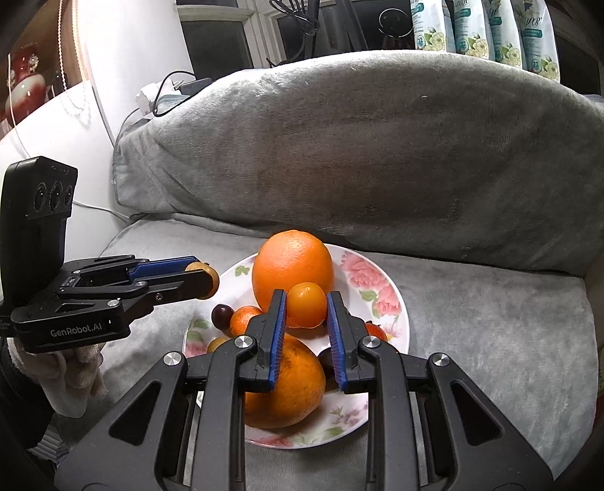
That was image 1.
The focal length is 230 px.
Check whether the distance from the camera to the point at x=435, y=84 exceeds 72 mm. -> Yep.
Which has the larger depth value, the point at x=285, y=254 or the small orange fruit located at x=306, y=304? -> point at x=285, y=254
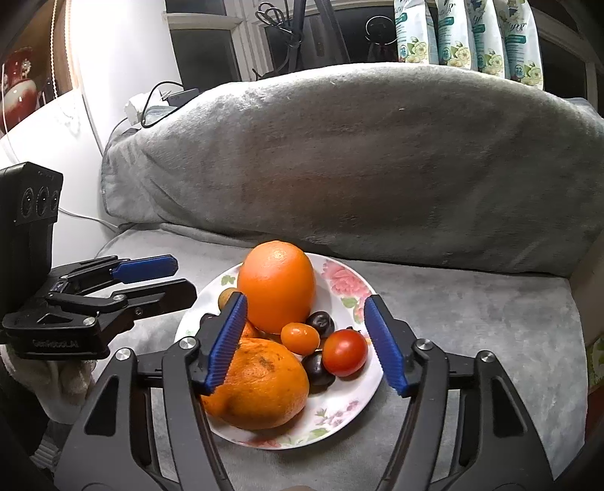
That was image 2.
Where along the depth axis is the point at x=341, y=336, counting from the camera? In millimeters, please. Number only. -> 141
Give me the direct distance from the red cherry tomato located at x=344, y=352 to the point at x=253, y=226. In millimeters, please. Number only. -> 190
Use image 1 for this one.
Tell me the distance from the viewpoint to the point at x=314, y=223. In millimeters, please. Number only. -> 248
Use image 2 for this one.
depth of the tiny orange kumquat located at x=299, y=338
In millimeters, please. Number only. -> 152
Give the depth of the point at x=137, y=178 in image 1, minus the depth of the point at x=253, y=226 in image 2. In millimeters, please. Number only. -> 106
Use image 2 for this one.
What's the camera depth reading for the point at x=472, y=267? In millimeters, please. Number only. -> 195
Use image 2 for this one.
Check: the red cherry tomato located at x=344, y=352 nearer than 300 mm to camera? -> Yep.
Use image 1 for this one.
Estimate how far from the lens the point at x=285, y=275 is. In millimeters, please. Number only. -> 158
